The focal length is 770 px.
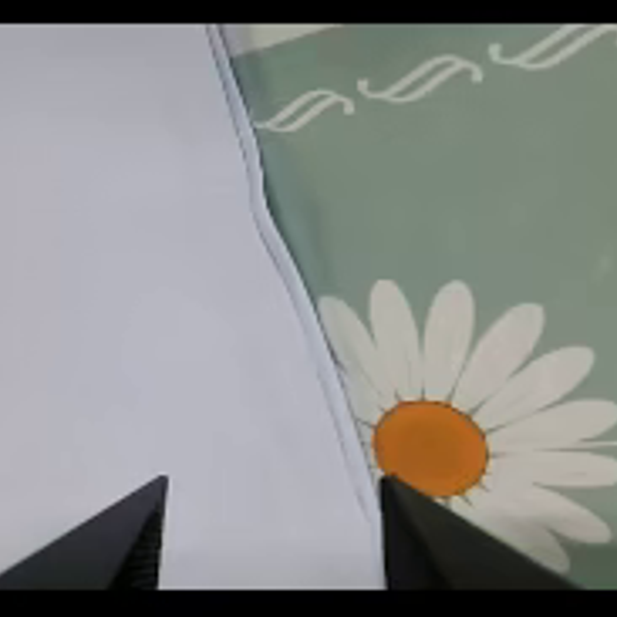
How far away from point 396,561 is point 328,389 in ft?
0.285

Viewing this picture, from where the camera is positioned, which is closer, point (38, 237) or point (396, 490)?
point (396, 490)

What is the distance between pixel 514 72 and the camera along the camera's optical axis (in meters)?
0.201

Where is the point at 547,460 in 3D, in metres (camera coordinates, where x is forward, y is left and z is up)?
(0.244, -0.075, -0.048)

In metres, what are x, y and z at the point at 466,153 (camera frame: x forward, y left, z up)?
(0.212, -0.042, 0.041)

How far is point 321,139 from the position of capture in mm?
222

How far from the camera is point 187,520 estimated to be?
301 mm

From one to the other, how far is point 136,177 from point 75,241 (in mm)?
35

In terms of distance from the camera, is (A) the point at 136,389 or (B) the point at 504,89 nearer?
(B) the point at 504,89

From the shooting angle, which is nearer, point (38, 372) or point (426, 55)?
point (426, 55)

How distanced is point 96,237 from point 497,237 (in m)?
0.130

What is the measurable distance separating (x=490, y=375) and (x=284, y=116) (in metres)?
0.099

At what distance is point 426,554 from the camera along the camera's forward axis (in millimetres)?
157

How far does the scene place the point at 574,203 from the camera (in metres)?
0.210

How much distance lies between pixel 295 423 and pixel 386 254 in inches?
2.86

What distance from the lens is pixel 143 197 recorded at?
0.247m

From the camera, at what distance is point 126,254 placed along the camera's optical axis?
257 millimetres

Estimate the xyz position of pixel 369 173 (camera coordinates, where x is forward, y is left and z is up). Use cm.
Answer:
(22.2, -1.7, 3.8)

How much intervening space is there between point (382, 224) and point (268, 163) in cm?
3.8

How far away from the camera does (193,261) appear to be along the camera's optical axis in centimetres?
25.1

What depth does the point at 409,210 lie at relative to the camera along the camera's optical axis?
223 millimetres
